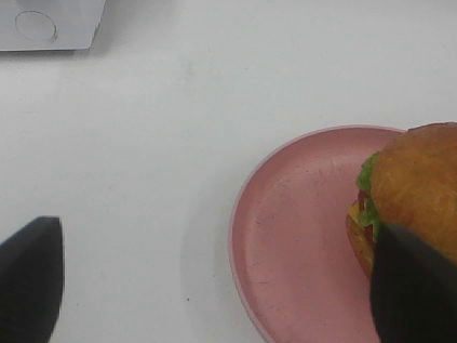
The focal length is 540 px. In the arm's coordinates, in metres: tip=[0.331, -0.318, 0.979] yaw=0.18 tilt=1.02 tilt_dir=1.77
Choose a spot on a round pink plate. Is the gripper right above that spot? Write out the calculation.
Round pink plate: at (289, 258)
Where the gripper would land: below the picture
Gap right in the picture: about 0.044 m
Gap up in the picture: about 0.105 m
Picture right, in the arm's axes = (cos(yaw), sin(yaw)) = (cos(0.18), sin(0.18)) = (0.984, 0.179)
Picture up, in the arm's axes = (-sin(yaw), cos(yaw)) = (-0.179, 0.984)
Move = gap right * picture right + gap up * picture up = 0.044 * (0.984, 0.179) + 0.105 * (-0.179, 0.984) = (0.025, 0.111) m
Target = tip + move = (0.331, -0.318) + (0.025, 0.111) = (0.356, -0.207) m
Distance to move = sqrt(0.025^2 + 0.111^2) = 0.114 m
Lined up (within 0.02 m)? 0.114 >= 0.02, so no
